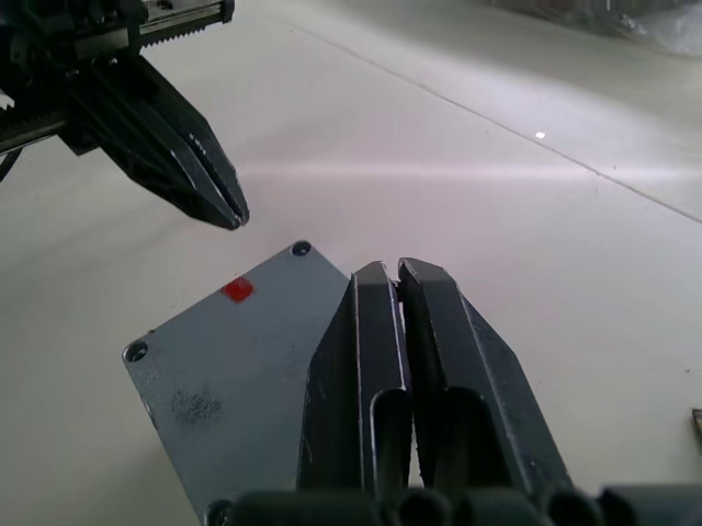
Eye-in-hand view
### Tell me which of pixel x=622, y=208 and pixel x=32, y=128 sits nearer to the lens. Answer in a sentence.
Between pixel x=622, y=208 and pixel x=32, y=128, the one more in the foreground is pixel x=32, y=128.

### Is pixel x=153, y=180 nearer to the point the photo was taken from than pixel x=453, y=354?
No.

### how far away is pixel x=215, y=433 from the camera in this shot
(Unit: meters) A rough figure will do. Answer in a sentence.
From where the picture was taken, pixel x=215, y=433 is about 0.11 metres away.

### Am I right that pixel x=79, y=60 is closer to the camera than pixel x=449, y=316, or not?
No.

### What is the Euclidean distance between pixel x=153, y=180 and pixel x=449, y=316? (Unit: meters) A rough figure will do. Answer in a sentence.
Between pixel x=153, y=180 and pixel x=449, y=316, the distance is 0.12 metres.

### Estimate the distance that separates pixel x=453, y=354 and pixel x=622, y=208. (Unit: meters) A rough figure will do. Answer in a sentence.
The 3D distance between pixel x=453, y=354 and pixel x=622, y=208 comes to 0.22 metres.

